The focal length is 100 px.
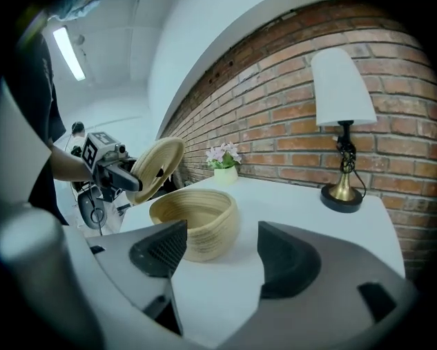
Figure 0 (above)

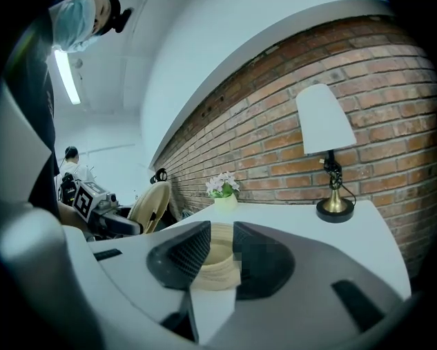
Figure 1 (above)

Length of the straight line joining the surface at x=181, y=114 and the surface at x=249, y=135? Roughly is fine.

Roughly 0.56 metres in a straight line.

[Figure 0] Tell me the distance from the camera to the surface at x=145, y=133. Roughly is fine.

Roughly 2.27 metres.

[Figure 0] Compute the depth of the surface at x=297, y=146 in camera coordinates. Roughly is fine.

I'd say 0.32 metres.

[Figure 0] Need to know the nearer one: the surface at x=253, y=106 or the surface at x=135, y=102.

The surface at x=253, y=106 is the nearer one.

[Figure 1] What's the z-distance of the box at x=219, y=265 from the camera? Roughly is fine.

Looks like 0.14 metres.

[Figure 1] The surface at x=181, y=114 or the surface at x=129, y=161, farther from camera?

The surface at x=129, y=161.

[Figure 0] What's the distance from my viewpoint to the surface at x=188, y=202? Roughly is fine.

0.29 metres from the camera.

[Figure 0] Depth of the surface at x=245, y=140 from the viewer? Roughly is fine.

Somewhere near 0.51 metres.

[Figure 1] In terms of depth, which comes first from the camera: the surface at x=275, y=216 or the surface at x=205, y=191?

The surface at x=275, y=216 is in front.

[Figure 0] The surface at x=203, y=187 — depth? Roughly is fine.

The depth is 0.55 metres.

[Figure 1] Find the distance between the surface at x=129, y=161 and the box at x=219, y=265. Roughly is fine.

Roughly 3.09 metres.

